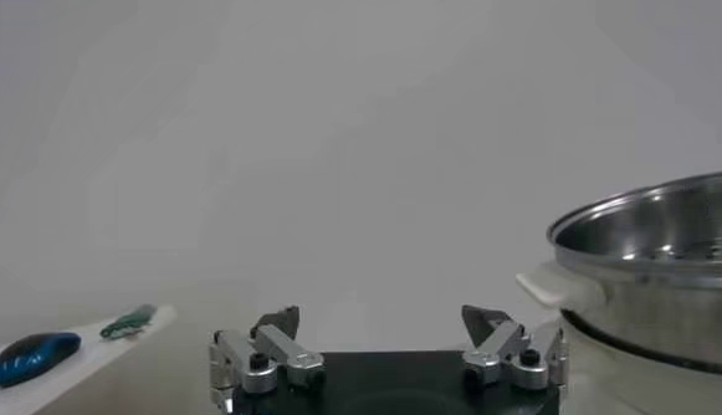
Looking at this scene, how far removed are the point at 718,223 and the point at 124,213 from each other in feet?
2.550

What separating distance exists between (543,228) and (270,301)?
1.475 ft

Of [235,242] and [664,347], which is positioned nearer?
[664,347]

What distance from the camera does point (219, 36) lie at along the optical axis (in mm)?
600

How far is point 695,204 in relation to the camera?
0.445 metres

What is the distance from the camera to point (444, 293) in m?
0.655

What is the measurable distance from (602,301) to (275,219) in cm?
46.0

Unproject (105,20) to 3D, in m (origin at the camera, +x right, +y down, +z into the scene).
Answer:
(-0.374, -0.272, 0.596)

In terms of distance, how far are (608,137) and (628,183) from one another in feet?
0.254

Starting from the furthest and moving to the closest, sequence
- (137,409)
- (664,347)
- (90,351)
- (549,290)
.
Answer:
(137,409) → (90,351) → (549,290) → (664,347)

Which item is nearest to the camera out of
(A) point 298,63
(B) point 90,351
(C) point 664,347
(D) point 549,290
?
(C) point 664,347

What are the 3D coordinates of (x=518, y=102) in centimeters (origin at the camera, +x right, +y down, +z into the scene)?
(23.7, -15.7, 61.5)

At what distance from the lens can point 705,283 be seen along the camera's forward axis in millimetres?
241

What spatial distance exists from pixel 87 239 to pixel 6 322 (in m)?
0.198

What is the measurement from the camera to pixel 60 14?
0.595m

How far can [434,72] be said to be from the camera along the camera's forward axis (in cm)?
61.0

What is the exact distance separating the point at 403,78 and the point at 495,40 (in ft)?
0.478

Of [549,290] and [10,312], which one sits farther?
[10,312]

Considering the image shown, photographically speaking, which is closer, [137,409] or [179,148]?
[179,148]

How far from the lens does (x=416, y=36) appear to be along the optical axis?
0.604 metres

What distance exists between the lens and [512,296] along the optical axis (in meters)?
0.656

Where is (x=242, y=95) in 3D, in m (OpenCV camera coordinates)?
(-0.176, -0.167, 0.610)

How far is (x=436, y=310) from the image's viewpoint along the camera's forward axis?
2.163 feet
